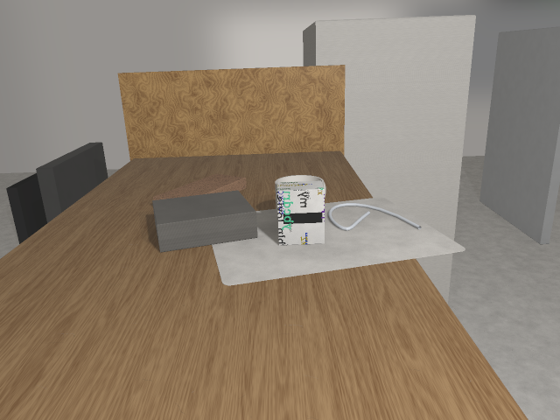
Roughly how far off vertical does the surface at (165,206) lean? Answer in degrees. around 90°
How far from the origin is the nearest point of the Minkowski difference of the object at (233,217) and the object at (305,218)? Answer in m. around 0.035 m
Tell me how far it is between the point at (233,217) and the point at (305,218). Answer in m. around 0.119 m
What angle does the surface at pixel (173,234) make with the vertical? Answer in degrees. around 0°
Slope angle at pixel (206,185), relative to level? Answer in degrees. around 0°
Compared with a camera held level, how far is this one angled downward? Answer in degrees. around 19°
